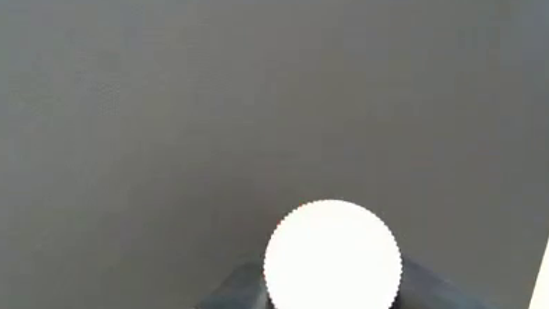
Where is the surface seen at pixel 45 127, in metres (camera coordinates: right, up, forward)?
(-0.066, 0.007, 0.131)

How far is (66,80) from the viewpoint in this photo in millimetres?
134

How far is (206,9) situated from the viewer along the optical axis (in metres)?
0.146

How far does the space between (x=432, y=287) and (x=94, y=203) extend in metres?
0.098

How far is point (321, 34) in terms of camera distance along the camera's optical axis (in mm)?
155

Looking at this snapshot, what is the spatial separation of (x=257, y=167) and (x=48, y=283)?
0.070 metres

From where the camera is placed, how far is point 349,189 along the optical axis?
0.152m

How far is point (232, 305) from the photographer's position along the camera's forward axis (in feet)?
0.241

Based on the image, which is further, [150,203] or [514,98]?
[514,98]

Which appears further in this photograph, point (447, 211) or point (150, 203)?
point (447, 211)

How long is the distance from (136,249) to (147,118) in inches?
1.56

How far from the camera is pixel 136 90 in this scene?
0.138 meters

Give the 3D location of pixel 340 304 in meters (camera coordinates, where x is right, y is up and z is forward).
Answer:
(0.012, -0.028, 0.082)

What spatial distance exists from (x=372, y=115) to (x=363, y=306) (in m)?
0.088

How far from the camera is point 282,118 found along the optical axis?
0.149 metres

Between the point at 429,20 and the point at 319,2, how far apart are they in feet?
0.137

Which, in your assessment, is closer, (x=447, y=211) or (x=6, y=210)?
(x=6, y=210)

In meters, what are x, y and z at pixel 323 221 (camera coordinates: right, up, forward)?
(0.009, -0.013, 0.086)

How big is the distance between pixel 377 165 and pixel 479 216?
4.5cm

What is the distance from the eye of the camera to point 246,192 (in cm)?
14.3

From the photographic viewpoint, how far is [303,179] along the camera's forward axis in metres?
0.148
